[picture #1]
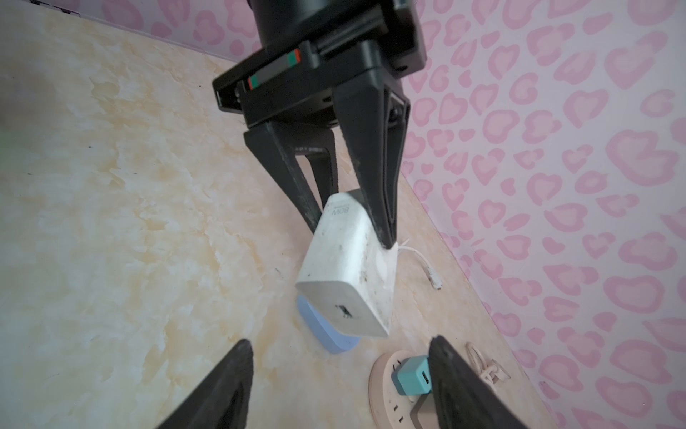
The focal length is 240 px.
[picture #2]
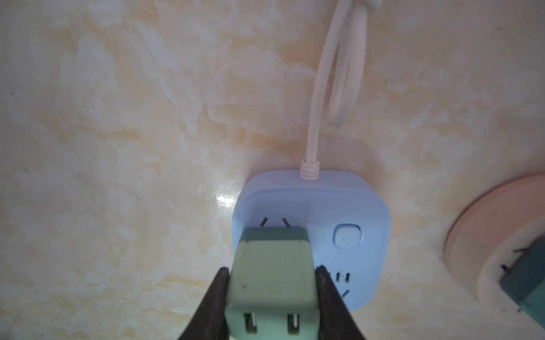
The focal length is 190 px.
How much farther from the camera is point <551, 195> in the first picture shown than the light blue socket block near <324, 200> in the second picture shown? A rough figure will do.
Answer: 401 mm
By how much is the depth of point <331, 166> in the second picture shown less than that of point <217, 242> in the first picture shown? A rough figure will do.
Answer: 172 mm
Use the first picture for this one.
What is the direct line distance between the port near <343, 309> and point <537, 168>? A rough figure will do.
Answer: 606 mm
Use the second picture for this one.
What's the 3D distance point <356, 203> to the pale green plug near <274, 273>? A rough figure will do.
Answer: 58 mm
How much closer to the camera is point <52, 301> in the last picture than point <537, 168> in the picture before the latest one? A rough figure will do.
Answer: 319 mm
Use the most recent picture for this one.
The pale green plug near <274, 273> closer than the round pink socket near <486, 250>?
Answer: yes
